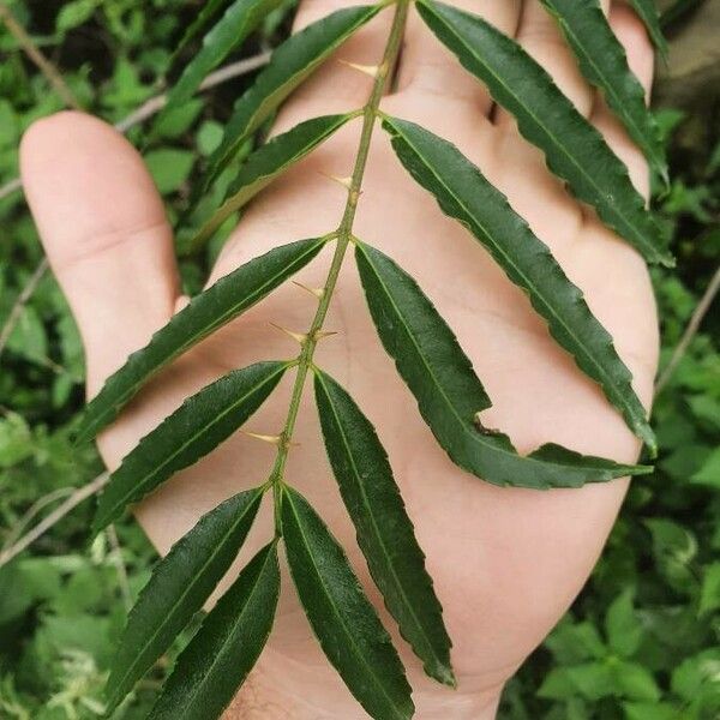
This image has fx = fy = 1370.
The length of the green leaflet at <520, 259> is about 7cm.
Out of the brown twig at <690, 331> and the green leaflet at <520, 259>, the one further from the camera is the brown twig.
